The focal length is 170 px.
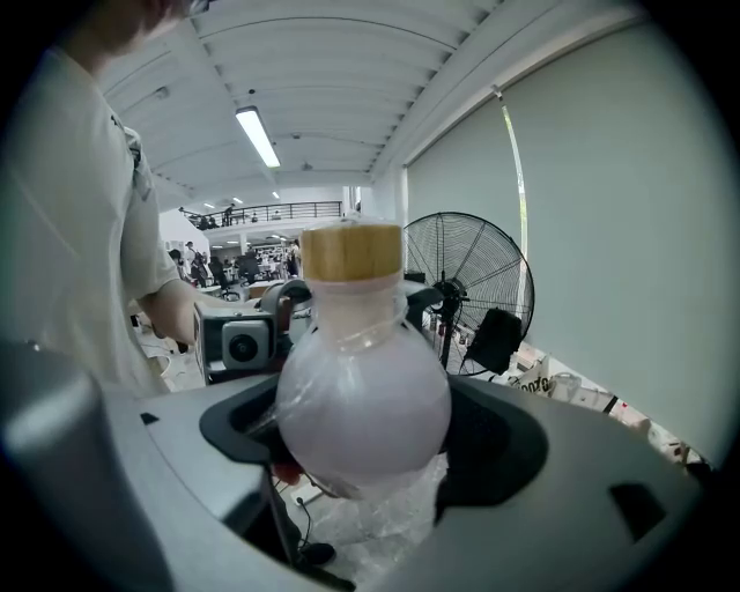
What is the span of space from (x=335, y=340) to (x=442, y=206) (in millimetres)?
2098

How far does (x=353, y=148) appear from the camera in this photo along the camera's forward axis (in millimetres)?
2234

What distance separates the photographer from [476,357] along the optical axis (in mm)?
1269

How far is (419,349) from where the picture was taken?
68 mm

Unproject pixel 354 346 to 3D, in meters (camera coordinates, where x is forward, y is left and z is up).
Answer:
(0.061, 0.006, -0.020)

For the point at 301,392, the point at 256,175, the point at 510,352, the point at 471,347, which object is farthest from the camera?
the point at 256,175

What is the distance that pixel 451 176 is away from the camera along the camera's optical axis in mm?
1517

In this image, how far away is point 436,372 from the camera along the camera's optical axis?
0.215 ft

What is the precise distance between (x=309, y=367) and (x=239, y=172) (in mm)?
3664

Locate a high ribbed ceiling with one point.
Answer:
[334, 71]

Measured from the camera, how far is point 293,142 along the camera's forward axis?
1833 millimetres

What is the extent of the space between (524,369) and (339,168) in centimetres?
381.6

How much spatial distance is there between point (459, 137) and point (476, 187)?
595mm

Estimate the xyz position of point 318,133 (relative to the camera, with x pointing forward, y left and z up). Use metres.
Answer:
(1.751, 0.678, 2.017)

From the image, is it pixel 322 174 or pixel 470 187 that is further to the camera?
pixel 322 174

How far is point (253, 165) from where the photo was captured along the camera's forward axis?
2.15 metres

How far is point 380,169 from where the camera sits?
8.993 feet

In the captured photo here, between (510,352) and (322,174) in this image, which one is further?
(322,174)
